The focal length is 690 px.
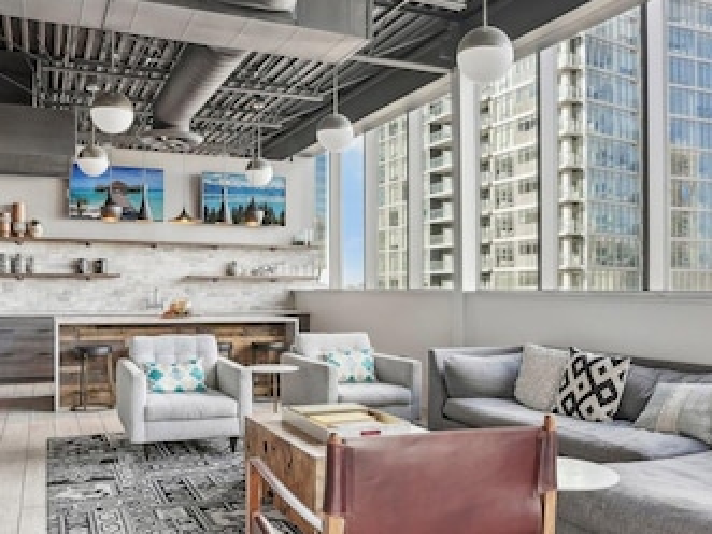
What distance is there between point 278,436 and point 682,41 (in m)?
3.90

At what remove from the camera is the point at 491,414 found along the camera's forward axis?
4426mm

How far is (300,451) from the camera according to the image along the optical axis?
2779 millimetres

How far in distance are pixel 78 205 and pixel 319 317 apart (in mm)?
3375

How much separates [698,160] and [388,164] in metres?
4.22

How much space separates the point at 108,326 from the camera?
6859mm

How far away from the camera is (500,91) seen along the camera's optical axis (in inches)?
251

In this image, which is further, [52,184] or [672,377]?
[52,184]

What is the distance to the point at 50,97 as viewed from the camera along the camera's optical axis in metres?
8.58

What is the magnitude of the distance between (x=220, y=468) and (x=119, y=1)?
2.96 metres

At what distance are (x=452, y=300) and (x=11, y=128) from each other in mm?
4836

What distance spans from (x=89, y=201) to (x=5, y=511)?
5.80 m

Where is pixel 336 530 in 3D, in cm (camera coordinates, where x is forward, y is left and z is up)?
(155, 5, -60)

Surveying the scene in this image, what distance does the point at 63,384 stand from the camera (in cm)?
676

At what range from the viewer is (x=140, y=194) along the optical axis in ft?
30.0

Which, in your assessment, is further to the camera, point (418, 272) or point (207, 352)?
point (418, 272)

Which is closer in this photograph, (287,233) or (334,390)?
(334,390)

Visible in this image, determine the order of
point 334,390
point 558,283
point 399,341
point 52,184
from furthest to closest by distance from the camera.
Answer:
1. point 52,184
2. point 399,341
3. point 558,283
4. point 334,390

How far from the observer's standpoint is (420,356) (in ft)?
22.8

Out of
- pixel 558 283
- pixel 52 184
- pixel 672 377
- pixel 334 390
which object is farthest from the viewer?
pixel 52 184

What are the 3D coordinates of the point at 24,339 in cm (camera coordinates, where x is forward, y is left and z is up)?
(824, 402, -88)

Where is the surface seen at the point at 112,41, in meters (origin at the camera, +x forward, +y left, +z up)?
(6.62, 2.31, 2.11)

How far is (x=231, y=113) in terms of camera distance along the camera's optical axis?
9083 millimetres
